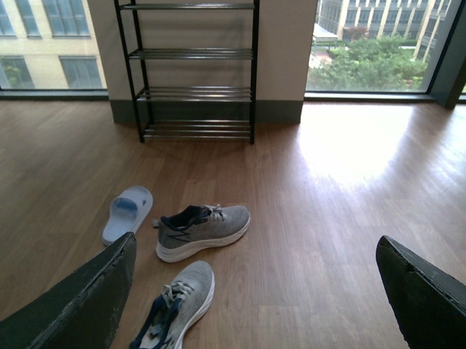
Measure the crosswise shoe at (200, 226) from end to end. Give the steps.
Real size ≈ 24.6 cm
Endpoints: (158, 241), (248, 211)
Apparent size = √((248 - 158)² + (241 - 211)²) = 95 px
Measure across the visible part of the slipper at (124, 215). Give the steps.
Real size ≈ 10.1 cm
Endpoints: (110, 206), (140, 225)
Apparent size = √((140 - 110)² + (225 - 206)²) = 36 px
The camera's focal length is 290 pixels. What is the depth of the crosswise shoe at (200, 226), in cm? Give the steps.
Depth = focal length × real size / apparent size = 290 × 24.6 / 95 = 75.1 cm
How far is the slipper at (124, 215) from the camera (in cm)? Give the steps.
Depth = focal length × real size / apparent size = 290 × 10.1 / 36 = 81.4 cm
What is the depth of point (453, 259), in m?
0.708
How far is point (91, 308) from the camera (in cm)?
7.3
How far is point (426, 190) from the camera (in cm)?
93.9
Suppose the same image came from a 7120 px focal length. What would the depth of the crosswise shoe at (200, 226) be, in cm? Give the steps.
Depth = focal length × real size / apparent size = 7120 × 24.6 / 95 = 1843.7 cm
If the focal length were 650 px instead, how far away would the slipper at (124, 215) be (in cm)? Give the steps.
Depth = focal length × real size / apparent size = 650 × 10.1 / 36 = 182.4 cm
